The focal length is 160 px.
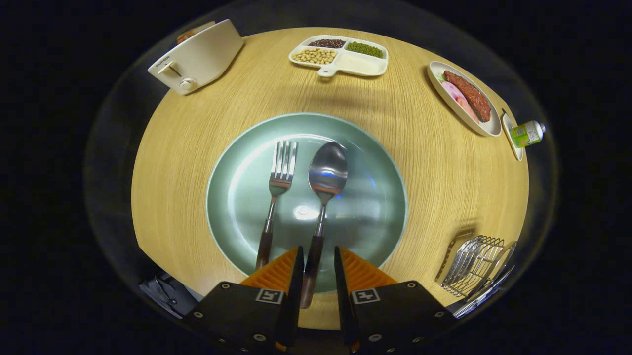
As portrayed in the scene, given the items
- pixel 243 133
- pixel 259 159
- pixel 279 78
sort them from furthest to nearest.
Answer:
pixel 279 78 > pixel 259 159 > pixel 243 133

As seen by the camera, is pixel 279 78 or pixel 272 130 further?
pixel 279 78

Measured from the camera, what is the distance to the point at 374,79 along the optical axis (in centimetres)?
18.7

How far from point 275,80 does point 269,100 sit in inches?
2.00

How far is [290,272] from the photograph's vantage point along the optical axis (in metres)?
0.097

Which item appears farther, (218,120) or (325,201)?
(218,120)

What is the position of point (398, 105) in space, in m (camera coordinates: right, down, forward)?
(0.108, -0.125, 0.181)

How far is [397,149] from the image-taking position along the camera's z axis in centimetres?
17.6

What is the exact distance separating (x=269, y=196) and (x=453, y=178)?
0.241 meters

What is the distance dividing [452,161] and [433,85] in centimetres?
15.4

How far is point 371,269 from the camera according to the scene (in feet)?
0.321

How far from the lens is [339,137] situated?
0.163m

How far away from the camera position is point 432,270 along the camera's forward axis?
159 mm

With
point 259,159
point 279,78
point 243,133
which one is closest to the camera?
point 243,133

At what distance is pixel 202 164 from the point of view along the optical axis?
0.183 m

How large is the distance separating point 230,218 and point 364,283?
158mm

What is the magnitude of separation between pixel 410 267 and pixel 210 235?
0.278 m

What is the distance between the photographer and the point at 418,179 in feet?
0.564

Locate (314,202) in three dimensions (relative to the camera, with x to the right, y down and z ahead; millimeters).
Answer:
(-6, 23, 168)

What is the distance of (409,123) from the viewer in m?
0.178

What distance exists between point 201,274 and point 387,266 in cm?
29.4

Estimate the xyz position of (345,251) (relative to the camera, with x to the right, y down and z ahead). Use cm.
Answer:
(2.3, 7.0, 13.4)
